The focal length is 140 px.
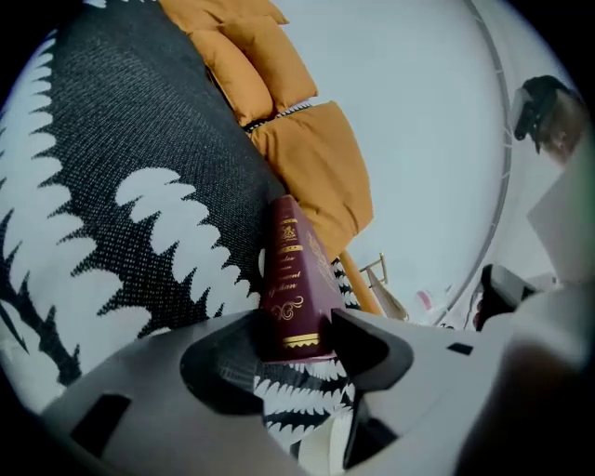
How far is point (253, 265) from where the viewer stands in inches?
5.17

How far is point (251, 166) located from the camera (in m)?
0.195

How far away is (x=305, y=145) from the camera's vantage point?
35.7 centimetres

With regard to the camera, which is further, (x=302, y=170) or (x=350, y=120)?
(x=350, y=120)

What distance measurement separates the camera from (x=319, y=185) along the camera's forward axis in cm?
40.8

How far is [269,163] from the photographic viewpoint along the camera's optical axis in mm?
344

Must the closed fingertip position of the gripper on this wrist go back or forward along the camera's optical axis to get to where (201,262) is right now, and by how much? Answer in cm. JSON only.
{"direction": "back", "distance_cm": 3.2}

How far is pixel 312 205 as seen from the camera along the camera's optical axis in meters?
0.420

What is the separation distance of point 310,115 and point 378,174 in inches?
19.11

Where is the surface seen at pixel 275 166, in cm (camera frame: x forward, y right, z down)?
(34.7, -5.7, -19.4)

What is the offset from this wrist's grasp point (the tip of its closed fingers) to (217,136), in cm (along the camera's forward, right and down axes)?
(1.9, -10.1, -17.4)

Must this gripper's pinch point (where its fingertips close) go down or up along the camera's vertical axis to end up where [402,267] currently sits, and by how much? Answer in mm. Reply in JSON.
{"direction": "down", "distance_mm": 195}

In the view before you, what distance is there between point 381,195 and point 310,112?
0.587 meters

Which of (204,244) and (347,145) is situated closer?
(204,244)

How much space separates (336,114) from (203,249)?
562mm

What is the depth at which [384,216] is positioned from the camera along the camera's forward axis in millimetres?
785

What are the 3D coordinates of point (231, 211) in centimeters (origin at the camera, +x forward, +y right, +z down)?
(11.8, -5.9, -2.5)

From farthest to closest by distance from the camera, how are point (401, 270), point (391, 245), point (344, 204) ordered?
1. point (401, 270)
2. point (391, 245)
3. point (344, 204)

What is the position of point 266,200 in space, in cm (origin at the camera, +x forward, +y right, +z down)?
(20.9, -4.7, -6.1)

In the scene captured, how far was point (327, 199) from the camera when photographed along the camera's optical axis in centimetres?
43.8

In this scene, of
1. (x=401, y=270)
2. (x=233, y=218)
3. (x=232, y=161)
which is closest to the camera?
(x=233, y=218)

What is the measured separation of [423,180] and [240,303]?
1.087 meters

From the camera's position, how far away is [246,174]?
170 mm

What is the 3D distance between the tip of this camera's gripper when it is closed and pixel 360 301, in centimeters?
40.3

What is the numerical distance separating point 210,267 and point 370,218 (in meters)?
0.678

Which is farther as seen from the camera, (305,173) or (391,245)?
(391,245)

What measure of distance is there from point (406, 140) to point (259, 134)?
755 mm
